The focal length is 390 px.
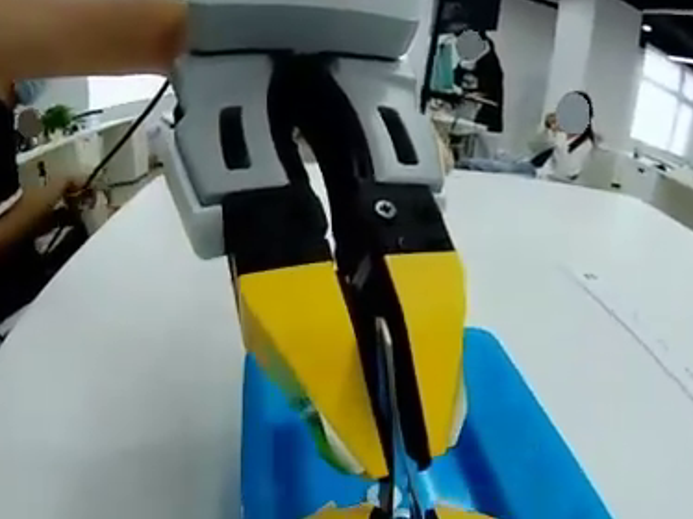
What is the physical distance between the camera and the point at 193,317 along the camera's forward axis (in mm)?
289

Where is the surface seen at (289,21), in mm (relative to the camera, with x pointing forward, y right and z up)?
(107, -20, 75)

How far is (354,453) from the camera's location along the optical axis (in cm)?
7.2

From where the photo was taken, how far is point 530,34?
3.702 m

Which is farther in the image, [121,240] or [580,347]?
[121,240]

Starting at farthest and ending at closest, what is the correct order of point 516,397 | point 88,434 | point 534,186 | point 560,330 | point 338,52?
point 534,186, point 560,330, point 88,434, point 516,397, point 338,52

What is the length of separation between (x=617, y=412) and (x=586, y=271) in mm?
233

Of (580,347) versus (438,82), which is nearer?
(580,347)

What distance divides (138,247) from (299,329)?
41.1 centimetres

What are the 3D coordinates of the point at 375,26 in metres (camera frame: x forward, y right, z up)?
(0.116, 0.006, 0.079)

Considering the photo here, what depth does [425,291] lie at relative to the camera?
8.9 centimetres

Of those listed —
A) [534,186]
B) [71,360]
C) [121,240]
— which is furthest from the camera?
[534,186]

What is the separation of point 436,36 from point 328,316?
6.791ft

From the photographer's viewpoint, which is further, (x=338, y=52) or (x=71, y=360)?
(x=71, y=360)

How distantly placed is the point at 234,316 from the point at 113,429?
129 millimetres

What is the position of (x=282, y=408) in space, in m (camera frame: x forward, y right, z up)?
(0.180, -0.033, -0.071)

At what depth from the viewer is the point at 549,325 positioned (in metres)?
0.289

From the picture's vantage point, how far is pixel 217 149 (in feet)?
0.310

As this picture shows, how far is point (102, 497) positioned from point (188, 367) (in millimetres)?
105

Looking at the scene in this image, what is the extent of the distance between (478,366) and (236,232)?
149 millimetres

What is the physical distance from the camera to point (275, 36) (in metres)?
0.111

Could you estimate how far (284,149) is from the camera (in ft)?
0.345

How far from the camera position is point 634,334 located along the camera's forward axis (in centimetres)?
27.9
